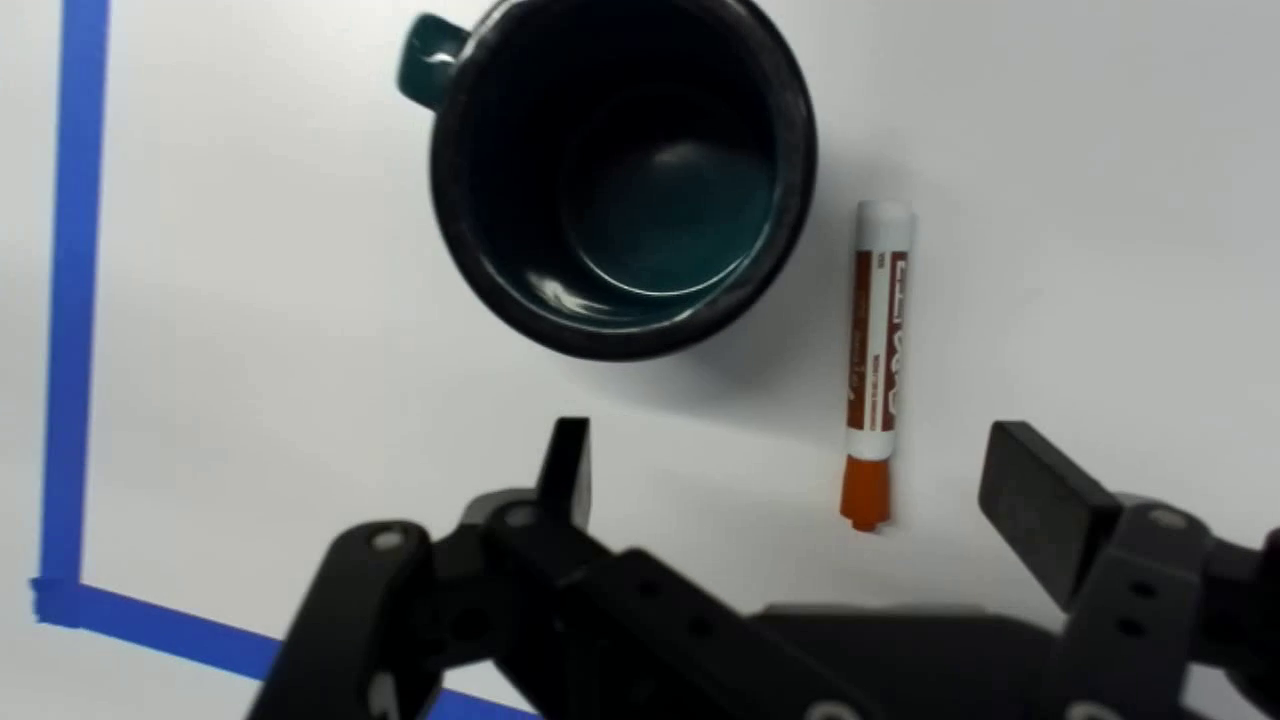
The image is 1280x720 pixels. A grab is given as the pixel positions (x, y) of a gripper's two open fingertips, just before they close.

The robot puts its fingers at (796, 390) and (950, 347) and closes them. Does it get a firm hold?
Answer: Yes

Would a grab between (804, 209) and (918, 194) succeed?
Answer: No

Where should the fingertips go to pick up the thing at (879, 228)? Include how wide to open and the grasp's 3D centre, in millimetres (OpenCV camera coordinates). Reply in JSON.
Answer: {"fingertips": [[818, 368], [927, 373]], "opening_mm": 39, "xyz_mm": [84, 3, 271]}

